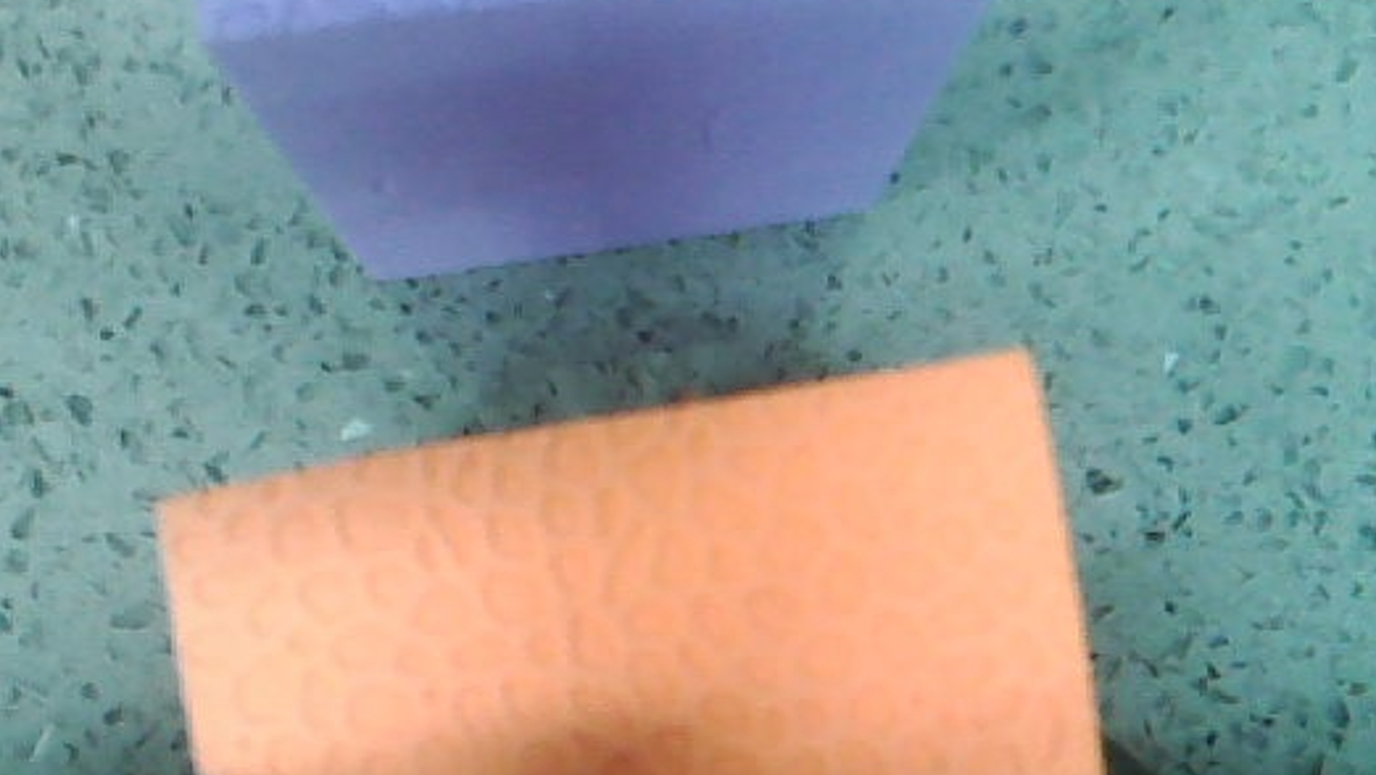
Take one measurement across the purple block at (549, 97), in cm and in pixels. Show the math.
Physical span ≈ 6.0 cm
Edges: (246, 97), (931, 97)
Span in pixels = 931 - 246 = 685 px
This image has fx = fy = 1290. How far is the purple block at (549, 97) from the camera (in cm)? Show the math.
Distance = focal length * physical span / span in pixels = 1290 * 6.0 / 685 = 11.3 cm
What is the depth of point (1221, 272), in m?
0.151
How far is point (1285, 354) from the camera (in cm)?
15.0
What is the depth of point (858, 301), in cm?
14.9
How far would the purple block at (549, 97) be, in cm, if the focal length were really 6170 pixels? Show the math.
Distance = focal length * physical span / span in pixels = 6170 * 6.0 / 685 = 54.0 cm
